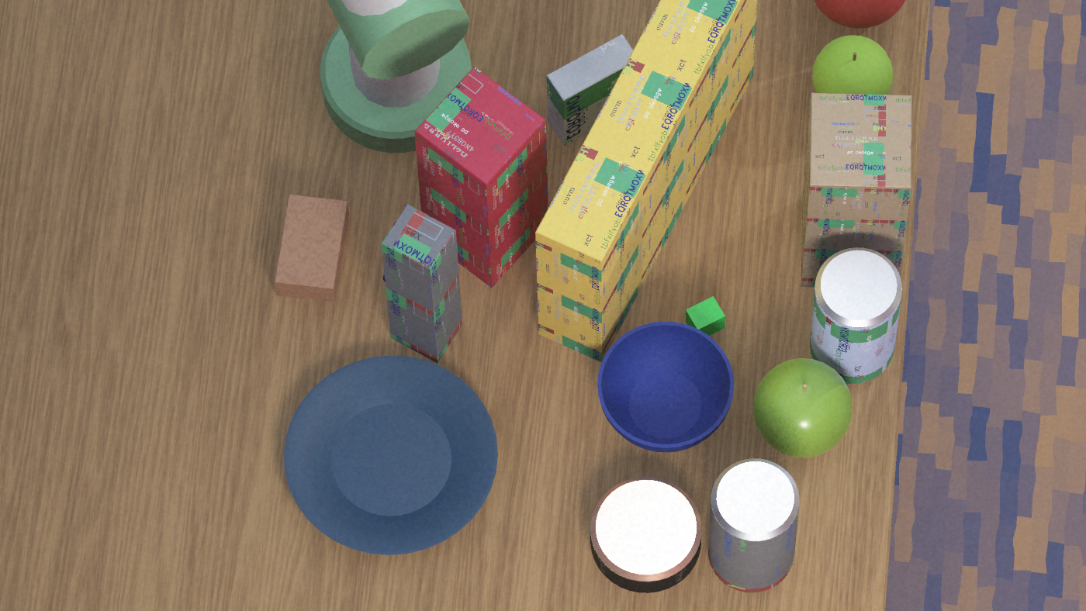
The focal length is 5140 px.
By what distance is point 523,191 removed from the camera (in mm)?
3936

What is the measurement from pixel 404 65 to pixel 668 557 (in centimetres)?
43.0

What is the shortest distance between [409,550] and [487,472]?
0.087 meters

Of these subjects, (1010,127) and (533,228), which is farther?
(1010,127)

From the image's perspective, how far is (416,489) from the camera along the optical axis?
396.1 centimetres

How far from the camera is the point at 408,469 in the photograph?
156.21 inches

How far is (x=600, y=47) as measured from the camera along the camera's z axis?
4.016 m

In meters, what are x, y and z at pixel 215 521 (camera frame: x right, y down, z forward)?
(-0.253, 0.166, 3.957)

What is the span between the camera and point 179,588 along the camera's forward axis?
393.6cm

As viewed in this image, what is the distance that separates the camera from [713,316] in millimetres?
3993

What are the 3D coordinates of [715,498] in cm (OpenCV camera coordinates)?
(12.9, 14.4, 383.0)

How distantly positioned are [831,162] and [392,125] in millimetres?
388

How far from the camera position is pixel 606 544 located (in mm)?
3909

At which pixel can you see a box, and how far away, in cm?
(584, 88), 400.3 cm

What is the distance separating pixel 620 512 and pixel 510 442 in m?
0.116

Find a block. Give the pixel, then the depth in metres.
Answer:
(706,316), 3.993 metres

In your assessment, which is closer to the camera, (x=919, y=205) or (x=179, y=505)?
(x=179, y=505)

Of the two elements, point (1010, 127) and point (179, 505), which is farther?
point (1010, 127)

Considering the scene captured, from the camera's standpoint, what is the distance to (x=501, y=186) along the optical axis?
3.882 m
